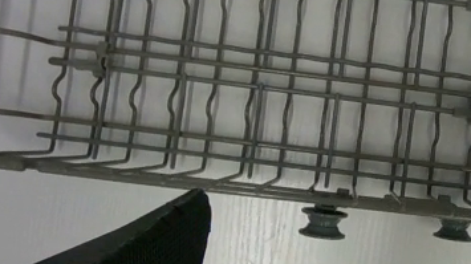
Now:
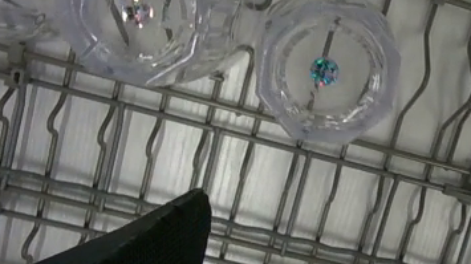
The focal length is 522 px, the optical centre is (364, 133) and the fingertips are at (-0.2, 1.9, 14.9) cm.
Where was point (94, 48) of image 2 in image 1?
out of view
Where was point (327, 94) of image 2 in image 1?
out of view
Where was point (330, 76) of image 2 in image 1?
out of view
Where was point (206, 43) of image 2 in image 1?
out of view
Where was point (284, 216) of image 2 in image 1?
[338, 47]
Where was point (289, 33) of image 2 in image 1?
out of view
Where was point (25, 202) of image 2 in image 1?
[130, 59]
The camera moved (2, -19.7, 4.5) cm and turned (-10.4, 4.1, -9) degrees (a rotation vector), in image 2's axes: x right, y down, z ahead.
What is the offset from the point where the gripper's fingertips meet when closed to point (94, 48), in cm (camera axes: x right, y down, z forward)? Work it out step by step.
In image 1: out of view, so can't triangulate
Depth by eye ≈ 22.3 cm
Right of the camera = (x - centre x) * depth / focal length = (94 - 364) * 22.3 / 522 = -11.5 cm
Down from the camera = (y - centre y) * depth / focal length = (48 - 133) * 22.3 / 522 = -3.6 cm
From the fingertips = (right, down, depth) - fingertips = (-11.5, -3.6, 22.3) - (-0.2, 1.9, 14.9) = (-11.3, -5.5, 7.4) cm
Between the fingers? no
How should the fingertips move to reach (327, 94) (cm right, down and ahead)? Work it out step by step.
In image 1: out of view, so can't triangulate
Depth by eye ≈ 23.9 cm
Right of the camera = (x - centre x) * depth / focal length = (327 - 364) * 23.9 / 522 = -1.7 cm
Down from the camera = (y - centre y) * depth / focal length = (94 - 133) * 23.9 / 522 = -1.8 cm
From the fingertips = (right, down, depth) - fingertips = (-1.7, -1.8, 23.9) - (-0.2, 1.9, 14.9) = (-1.5, -3.7, 9.0) cm
Between the fingers? no
